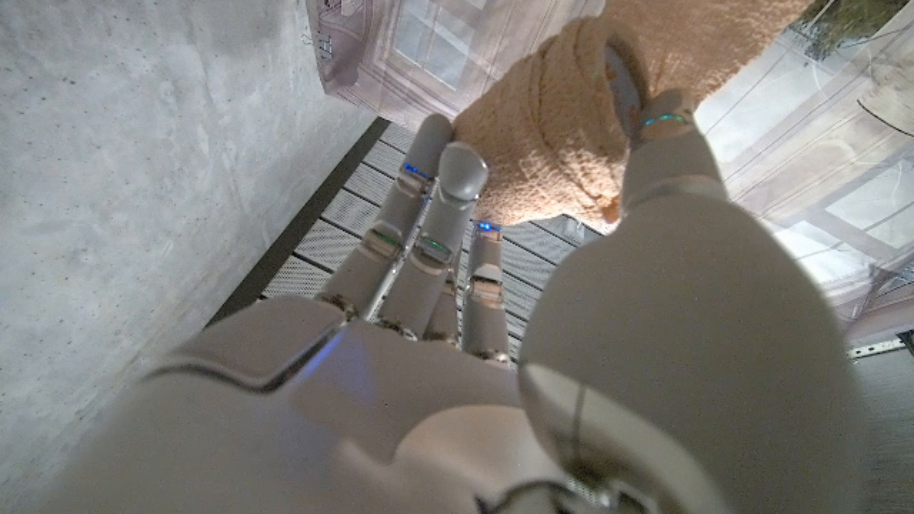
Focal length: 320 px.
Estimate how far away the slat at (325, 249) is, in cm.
137.8
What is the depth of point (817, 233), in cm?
61.9
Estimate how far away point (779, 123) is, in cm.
52.5
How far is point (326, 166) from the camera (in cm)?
142.1
